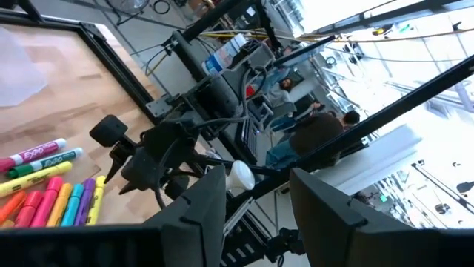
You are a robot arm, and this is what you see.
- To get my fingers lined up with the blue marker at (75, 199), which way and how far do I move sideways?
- 28.8 centimeters to the left.
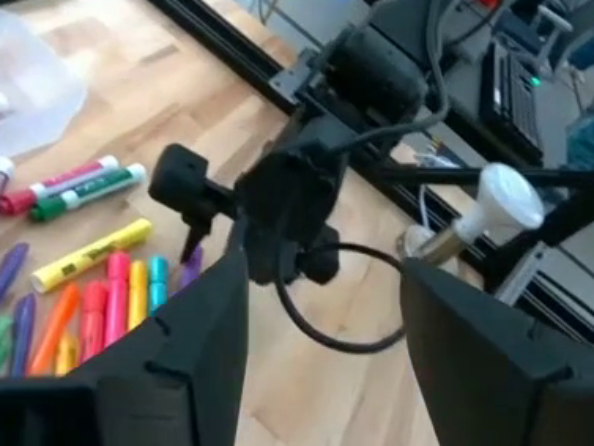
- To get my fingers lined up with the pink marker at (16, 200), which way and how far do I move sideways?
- 24.1 centimeters to the left.
